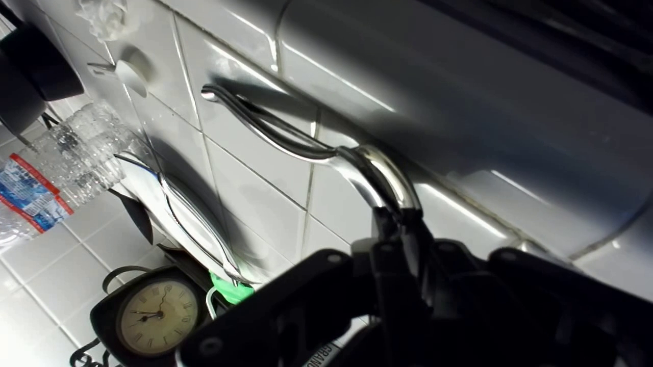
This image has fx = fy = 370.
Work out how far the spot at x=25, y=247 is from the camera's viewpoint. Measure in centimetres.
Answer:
72cm
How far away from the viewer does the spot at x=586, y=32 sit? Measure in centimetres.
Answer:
23cm
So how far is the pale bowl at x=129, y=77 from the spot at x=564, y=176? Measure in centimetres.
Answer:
32cm
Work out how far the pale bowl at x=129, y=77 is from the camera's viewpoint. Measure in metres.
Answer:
0.31m
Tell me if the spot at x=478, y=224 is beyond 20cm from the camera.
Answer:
No
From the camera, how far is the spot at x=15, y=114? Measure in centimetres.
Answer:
42cm
